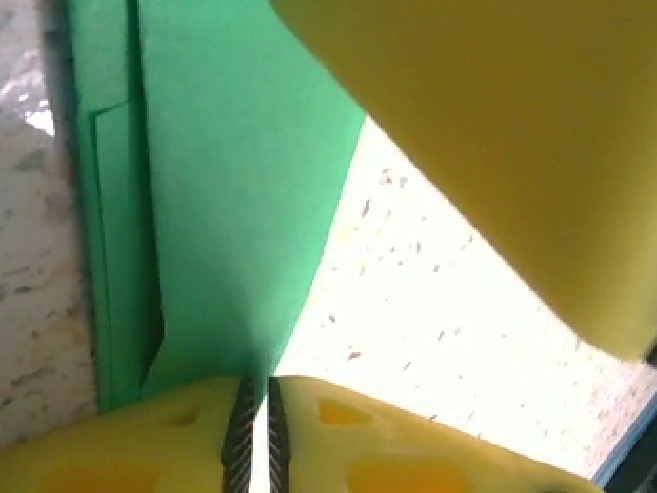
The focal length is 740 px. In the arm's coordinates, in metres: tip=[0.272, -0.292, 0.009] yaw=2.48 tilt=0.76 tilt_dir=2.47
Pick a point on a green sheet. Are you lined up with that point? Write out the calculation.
Green sheet: at (216, 134)
Going straight down, the gripper lands at: (253, 409)
Offset right in the image ~ -0.006 m
Offset up in the image ~ 0.041 m
Image right, in the arm's axes = (cos(yaw), sin(yaw)) = (cos(2.48), sin(2.48)) = (-0.789, 0.614)
Image up, in the arm's axes = (-sin(yaw), cos(yaw)) = (-0.614, -0.789)
Move = offset right * image right + offset up * image up = -0.006 * (-0.789, 0.614) + 0.041 * (-0.614, -0.789) = (-0.020, -0.036) m
Target = tip + move = (0.272, -0.292) + (-0.020, -0.036) = (0.252, -0.328) m
Length of the move = sqrt((-0.020)**2 + (-0.036)**2) = 0.041 m
Lined up (within 0.02 m)? 0.041 >= 0.02, so no
